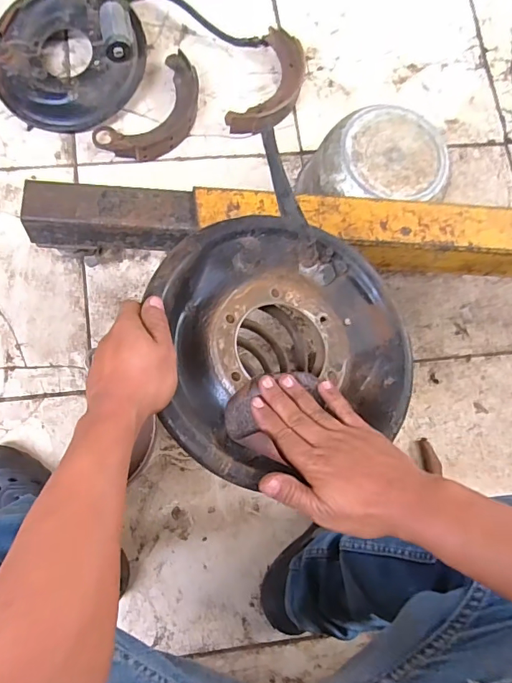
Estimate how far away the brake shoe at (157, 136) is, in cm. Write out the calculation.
Edge pixels: (187, 58), (98, 148)
Physical span parallel to the image plane ≈ 22.6 cm
Span in pixels = √((187 − 98)² + (148 − 58)²) = 127 px
Focal length ≈ 460 px
Depth = focal length × physical span / span in pixels = 460 × 22.6 / 127 = 81.9 cm
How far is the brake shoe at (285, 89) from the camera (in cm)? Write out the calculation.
Edge pixels: (289, 33), (238, 135)
Physical span parallel to the image plane ≈ 20.8 cm
Span in pixels = √((289 − 238)² + (135 − 33)²) = 114 px
Depth = focal length × physical span / span in pixels = 460 × 20.8 / 114 = 83.9 cm
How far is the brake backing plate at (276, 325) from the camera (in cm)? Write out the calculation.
Edge pixels: (256, 217), (256, 490)
Physical span parallel to the image plane ≈ 26.2 cm
Span in pixels = 490 − 217 = 273 px
Depth = focal length × physical span / span in pixels = 460 × 26.2 / 273 = 44.1 cm
